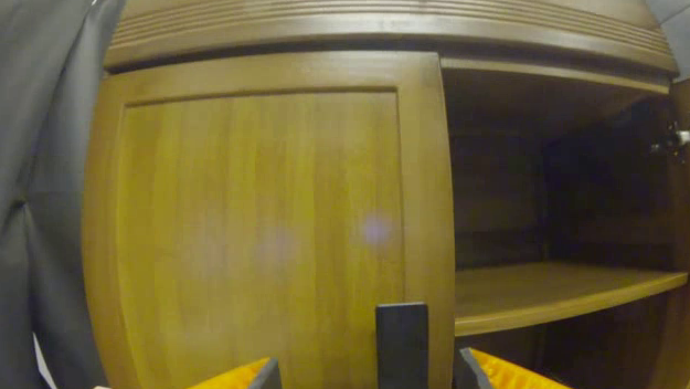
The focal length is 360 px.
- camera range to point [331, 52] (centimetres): 24.9
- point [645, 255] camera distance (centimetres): 29.8
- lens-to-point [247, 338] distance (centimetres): 23.1
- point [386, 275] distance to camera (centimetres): 23.5
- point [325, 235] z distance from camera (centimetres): 23.7
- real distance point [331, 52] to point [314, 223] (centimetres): 14.6
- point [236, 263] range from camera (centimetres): 23.5
